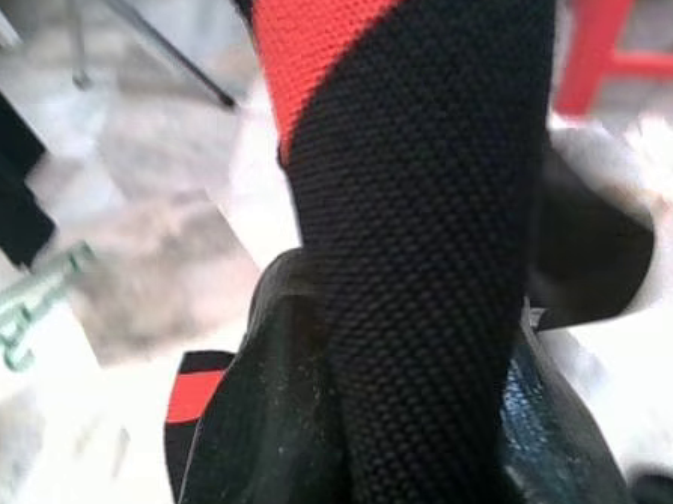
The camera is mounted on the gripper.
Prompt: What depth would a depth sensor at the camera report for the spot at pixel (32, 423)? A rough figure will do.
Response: 982 mm

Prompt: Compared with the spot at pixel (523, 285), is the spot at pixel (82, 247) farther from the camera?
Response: Yep

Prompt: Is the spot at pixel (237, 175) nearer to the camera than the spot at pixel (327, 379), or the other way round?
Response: The spot at pixel (327, 379)

